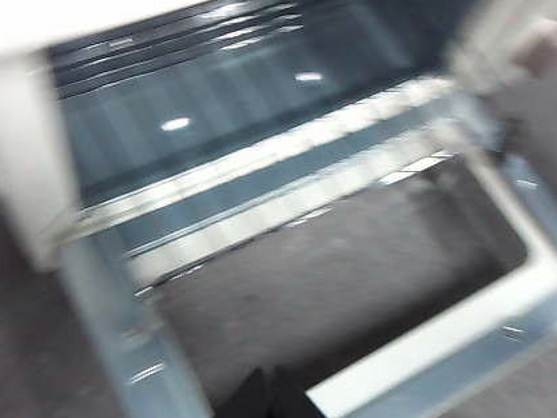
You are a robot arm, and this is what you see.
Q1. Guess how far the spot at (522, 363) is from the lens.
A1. Roughly 0.39 m from the viewpoint.

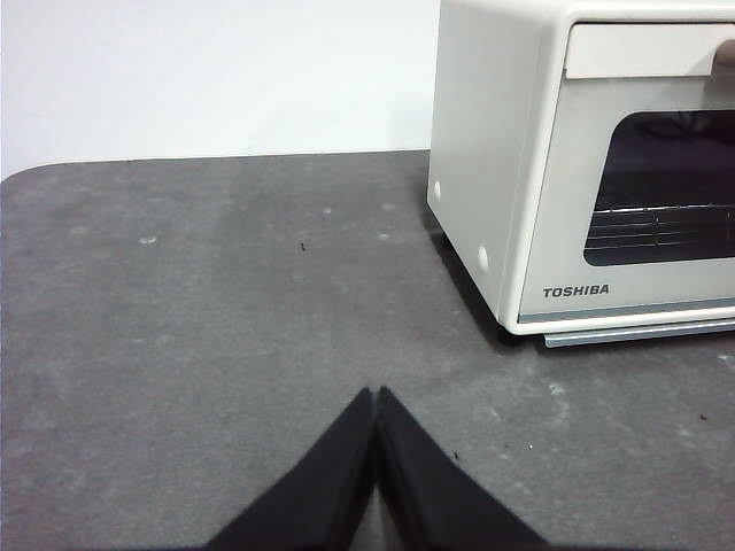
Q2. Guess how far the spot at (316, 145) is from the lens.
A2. Roughly 0.71 m from the viewpoint.

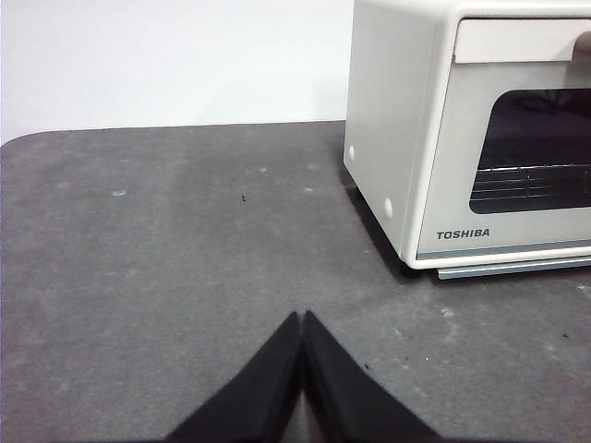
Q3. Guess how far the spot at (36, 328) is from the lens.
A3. Roughly 0.30 m from the viewpoint.

